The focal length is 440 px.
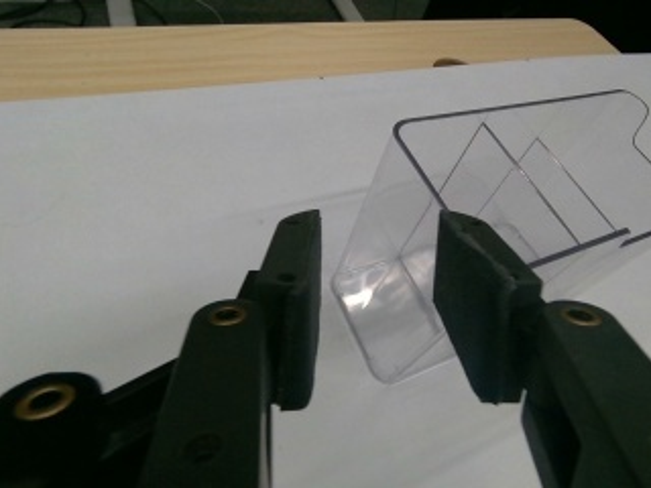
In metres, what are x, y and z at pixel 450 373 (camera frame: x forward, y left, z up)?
(0.207, -0.060, -0.062)

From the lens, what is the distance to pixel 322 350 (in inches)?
7.96

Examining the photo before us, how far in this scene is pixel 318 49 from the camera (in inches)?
14.39

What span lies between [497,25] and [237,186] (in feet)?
1.20

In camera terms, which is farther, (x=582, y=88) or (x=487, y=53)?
(x=487, y=53)

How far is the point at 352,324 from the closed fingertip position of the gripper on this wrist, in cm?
10.4

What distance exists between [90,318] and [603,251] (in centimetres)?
20.0

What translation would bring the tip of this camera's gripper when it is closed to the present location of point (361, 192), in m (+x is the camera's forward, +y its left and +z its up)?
(0.149, -0.005, 0.032)

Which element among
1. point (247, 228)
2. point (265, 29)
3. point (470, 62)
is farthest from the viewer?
point (470, 62)

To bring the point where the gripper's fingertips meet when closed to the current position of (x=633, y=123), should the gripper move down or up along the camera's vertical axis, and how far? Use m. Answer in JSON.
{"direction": "up", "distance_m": 0.056}

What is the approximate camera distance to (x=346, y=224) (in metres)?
0.24

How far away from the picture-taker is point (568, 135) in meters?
0.19

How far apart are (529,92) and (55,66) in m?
0.35

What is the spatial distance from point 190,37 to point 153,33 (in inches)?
1.02

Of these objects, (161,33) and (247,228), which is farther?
(161,33)

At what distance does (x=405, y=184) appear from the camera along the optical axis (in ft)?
0.44

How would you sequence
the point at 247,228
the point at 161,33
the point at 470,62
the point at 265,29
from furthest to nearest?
1. the point at 470,62
2. the point at 265,29
3. the point at 161,33
4. the point at 247,228

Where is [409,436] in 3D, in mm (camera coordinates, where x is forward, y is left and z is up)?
(188, -37, -83)

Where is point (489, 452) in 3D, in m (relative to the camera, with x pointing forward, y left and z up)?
(0.190, -0.072, -0.092)

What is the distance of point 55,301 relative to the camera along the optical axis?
7.61 inches

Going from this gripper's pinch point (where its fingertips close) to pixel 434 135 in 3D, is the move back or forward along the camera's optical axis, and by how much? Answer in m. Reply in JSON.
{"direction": "forward", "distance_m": 0.043}

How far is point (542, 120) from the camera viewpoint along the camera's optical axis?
0.17 m

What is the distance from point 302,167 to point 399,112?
9.3cm

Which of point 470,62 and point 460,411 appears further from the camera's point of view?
point 470,62

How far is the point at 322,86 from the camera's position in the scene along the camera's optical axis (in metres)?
0.31

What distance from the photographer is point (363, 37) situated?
389mm
